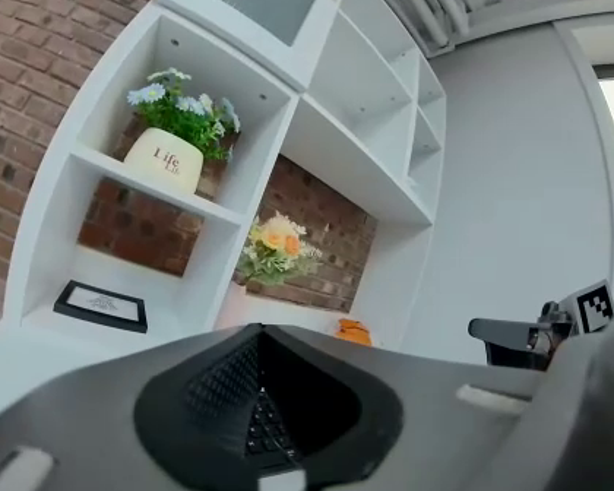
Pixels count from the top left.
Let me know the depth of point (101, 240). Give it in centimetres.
~39.7 cm
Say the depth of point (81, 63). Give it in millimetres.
~258 mm
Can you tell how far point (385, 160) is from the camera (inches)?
~26.0 in
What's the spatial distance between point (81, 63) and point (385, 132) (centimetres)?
~93.5 cm
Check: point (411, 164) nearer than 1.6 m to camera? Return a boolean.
true
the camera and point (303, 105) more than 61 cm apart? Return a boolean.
false
